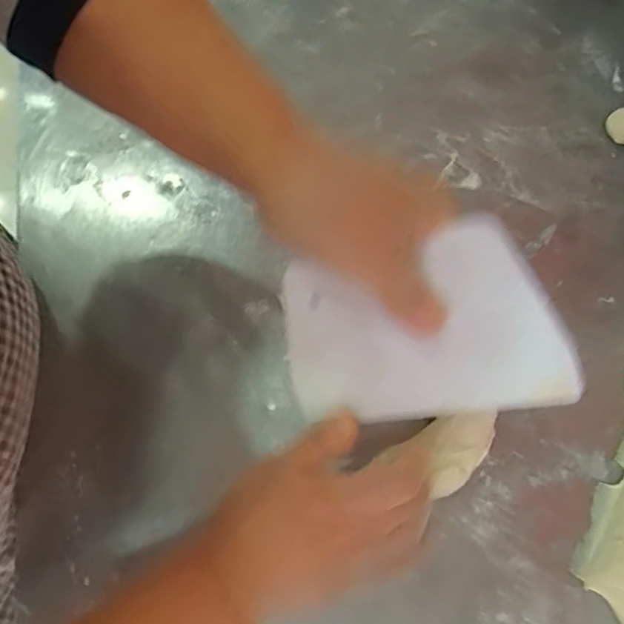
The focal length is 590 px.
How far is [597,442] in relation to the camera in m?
0.421

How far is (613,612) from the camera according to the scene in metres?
0.372

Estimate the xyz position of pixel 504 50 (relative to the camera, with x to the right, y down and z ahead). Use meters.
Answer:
(0.175, -0.239, 0.537)

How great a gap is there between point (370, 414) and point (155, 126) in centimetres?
19.2

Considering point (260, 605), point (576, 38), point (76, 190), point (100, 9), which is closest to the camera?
point (100, 9)

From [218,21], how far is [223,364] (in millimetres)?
236

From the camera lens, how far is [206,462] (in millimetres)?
407

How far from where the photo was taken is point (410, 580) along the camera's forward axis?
14.81 inches

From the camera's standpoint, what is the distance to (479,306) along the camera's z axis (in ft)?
0.924

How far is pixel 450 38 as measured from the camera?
541 mm

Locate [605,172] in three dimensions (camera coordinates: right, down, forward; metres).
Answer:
(0.250, -0.119, 0.503)

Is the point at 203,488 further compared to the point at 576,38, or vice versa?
the point at 576,38

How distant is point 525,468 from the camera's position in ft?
1.346

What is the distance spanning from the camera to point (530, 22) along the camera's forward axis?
0.554 metres

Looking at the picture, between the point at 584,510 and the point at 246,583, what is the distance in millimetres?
244

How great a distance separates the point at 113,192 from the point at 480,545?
388mm

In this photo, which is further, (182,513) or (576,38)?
(576,38)

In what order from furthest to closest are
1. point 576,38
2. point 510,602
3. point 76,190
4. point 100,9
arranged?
1. point 576,38
2. point 76,190
3. point 510,602
4. point 100,9

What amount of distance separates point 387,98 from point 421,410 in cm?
31.3

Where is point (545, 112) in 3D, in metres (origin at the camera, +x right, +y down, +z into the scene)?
(0.206, -0.176, 0.520)

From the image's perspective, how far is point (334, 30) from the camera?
1.798 ft

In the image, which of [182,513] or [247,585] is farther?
[182,513]

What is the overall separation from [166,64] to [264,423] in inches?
9.67
